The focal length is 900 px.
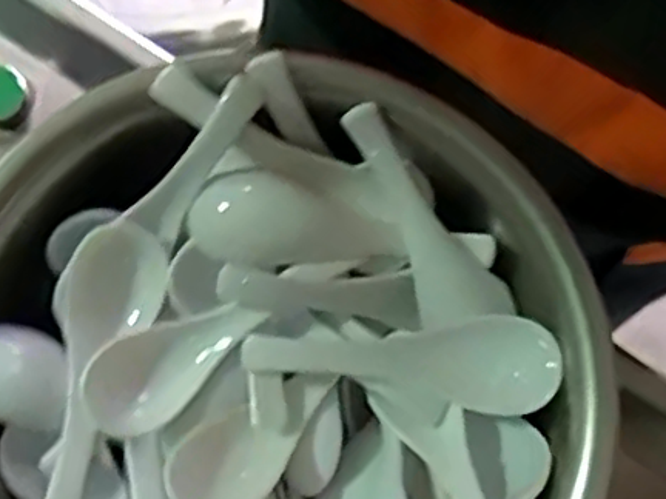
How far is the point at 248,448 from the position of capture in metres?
0.339

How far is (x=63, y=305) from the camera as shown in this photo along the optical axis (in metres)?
0.339

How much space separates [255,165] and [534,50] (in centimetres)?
12.1

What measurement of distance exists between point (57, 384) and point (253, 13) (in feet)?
2.411

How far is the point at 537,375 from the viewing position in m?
0.332

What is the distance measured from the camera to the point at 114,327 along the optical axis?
344mm

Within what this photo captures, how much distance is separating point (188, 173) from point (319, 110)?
57mm

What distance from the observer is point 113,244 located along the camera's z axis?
1.135 feet

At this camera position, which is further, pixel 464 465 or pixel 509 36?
pixel 464 465

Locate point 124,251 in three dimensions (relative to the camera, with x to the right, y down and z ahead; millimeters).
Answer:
(-81, 1, 348)

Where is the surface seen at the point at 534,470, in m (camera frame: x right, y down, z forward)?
(0.073, 0.081, 0.325)

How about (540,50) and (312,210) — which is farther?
(312,210)

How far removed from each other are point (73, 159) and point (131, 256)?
43mm

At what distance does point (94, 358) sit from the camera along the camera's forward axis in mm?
335

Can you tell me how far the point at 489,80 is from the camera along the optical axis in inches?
12.30

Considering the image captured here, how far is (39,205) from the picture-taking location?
0.347 meters

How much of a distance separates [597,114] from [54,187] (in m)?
0.203

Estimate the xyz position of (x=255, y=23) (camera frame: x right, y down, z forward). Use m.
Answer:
(-0.089, -0.259, 1.027)

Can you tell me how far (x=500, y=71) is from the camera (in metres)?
0.302

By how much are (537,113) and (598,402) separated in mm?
105
